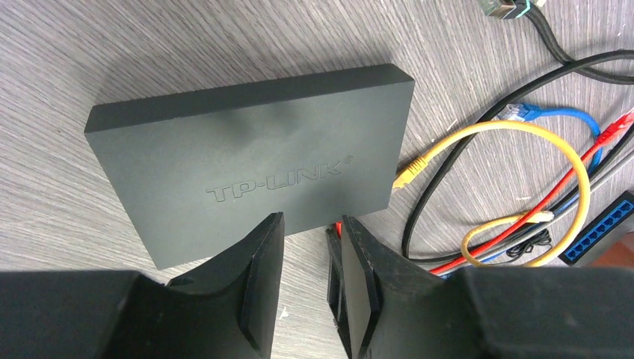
> How far does the camera sit from the point at (x=60, y=208)? Roughly is fine.
18 centimetres.
> What's the range from the camera to the point at (x=433, y=87)? Roughly is fine.
21 centimetres.
> Need to know the nearer one: the point at (x=620, y=124) or the point at (x=309, y=175).
The point at (x=309, y=175).
> How far back from the lens is the point at (x=460, y=115)? Roughly is fine.
24 centimetres.
> Less than 42 centimetres from the camera: is that where the point at (x=410, y=72) is? Return a boolean.
True
> Estimate how far from the lens the point at (x=271, y=123) is. Roughly is fine.
16 centimetres.
> Please determine how far apart the point at (x=620, y=124) and the point at (x=60, y=208) are. Roughly is fine.
45 centimetres.
